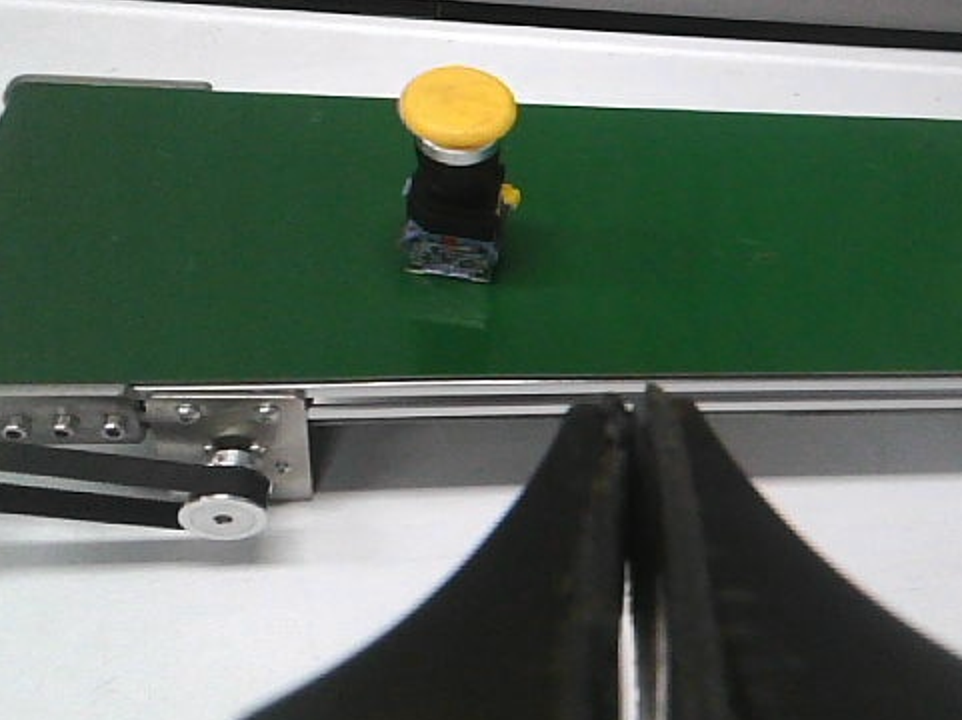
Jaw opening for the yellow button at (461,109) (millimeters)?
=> approximately 37 mm
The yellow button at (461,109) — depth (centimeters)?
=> approximately 31 cm
